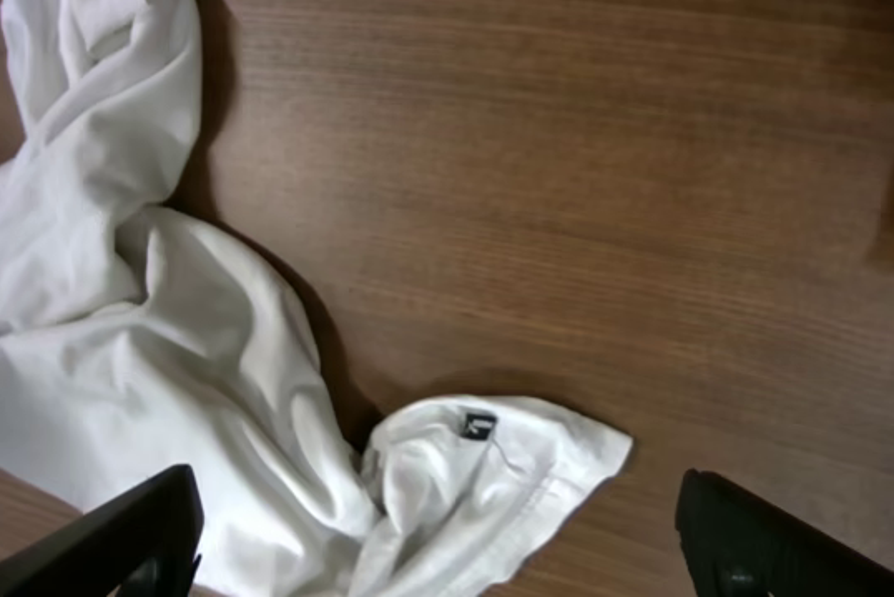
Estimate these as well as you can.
**How far forward of the tool tip is the white garment at 120,356, along the tool axis in m?**
Approx. 0.154 m.

**Is the gripper to the left of the white garment at 120,356 in the image? Answer yes or no.**
No

